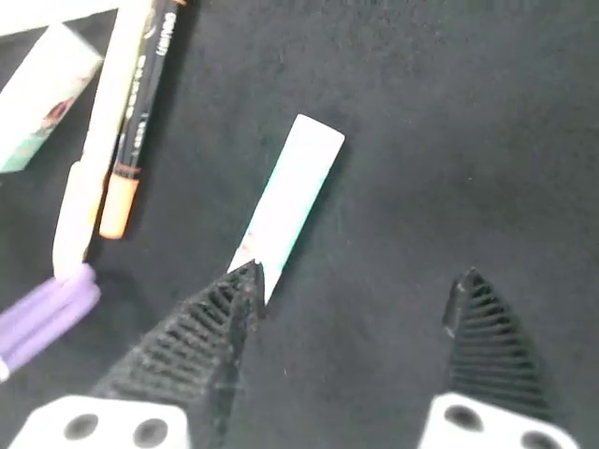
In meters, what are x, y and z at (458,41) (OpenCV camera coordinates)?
(0.063, -0.069, 0.164)

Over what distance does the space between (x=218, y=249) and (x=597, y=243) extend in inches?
6.29

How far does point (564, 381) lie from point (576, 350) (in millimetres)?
15

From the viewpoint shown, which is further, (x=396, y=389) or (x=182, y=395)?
(x=396, y=389)

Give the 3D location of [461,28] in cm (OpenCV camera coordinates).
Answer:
(6.4, -7.4, 16.3)

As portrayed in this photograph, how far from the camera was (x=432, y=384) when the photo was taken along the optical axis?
19.3cm

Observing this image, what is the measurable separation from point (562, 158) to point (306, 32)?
114 millimetres

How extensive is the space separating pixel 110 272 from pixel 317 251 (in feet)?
0.315

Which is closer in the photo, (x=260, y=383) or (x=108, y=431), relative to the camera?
(x=108, y=431)

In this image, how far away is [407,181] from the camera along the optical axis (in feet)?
0.579

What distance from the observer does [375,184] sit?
0.178 meters

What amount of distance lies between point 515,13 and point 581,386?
16.1 centimetres

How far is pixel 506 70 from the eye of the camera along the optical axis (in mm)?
165

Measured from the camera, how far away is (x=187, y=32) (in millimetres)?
170

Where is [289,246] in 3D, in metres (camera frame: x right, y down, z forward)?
(-0.002, 0.010, 0.171)

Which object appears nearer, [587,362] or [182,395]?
[182,395]

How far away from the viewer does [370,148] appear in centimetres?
17.5

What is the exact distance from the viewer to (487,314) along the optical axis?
10.1 cm

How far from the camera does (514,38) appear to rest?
6.40 inches

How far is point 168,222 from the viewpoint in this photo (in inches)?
7.44
